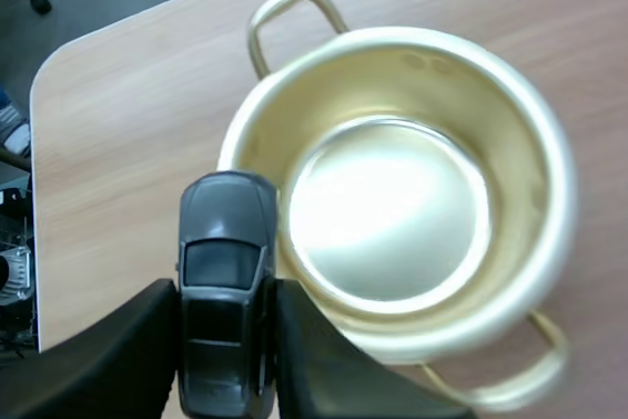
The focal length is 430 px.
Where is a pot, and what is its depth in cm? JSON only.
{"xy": [417, 161], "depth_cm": 25.4}
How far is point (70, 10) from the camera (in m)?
1.449
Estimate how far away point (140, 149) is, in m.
0.325
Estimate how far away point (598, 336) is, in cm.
21.5
